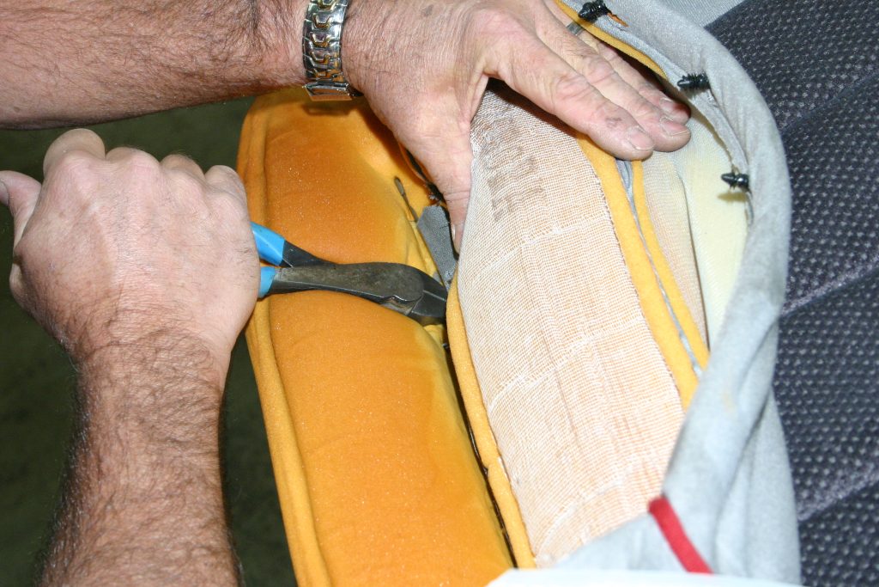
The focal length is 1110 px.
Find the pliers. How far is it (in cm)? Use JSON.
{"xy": [347, 278], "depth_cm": 49.2}
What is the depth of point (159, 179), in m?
0.500
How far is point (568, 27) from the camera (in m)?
0.498
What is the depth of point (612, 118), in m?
0.441
